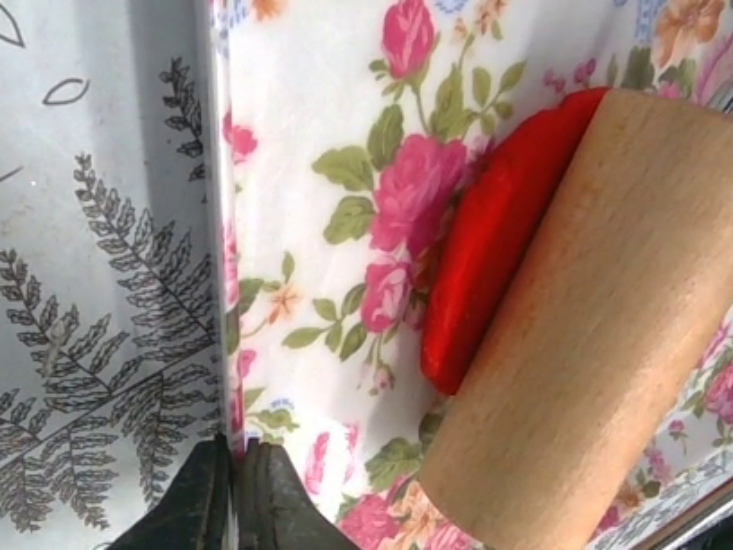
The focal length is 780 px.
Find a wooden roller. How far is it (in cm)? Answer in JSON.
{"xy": [681, 180], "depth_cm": 13.8}
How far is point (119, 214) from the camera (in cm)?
12.1
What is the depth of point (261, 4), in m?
0.114
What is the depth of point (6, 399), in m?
0.125
